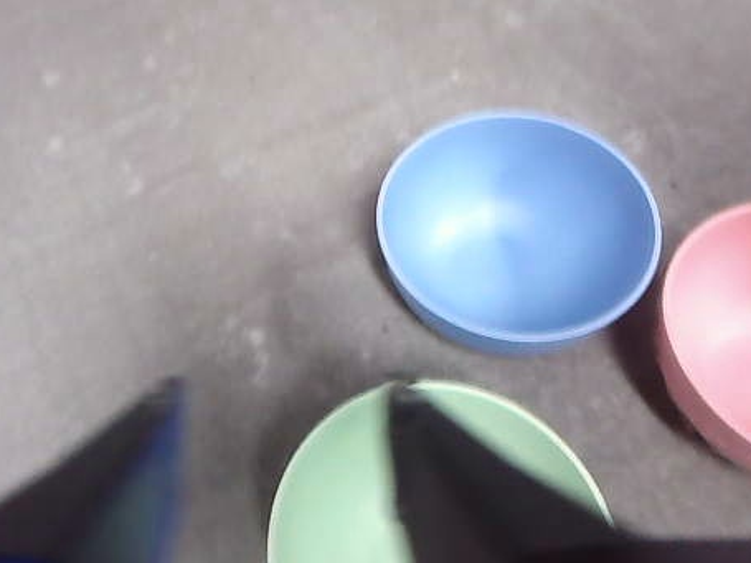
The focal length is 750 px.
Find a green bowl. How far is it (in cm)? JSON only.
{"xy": [354, 544], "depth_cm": 38.4}
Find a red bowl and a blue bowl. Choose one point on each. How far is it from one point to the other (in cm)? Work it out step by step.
Red bowl: at (743, 331), depth ≈ 43.8 cm
Blue bowl: at (519, 228), depth ≈ 48.2 cm
Difference across the image ≈ 13.1 cm
Depth difference = 48.2 - 43.8 = 4.4 cm
Distance = √(difference across the image² + depth difference²) = √(13.1² + 4.4²) = 13.8 cm
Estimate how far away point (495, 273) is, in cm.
47.2
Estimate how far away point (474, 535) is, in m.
0.086
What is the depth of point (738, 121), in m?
0.525
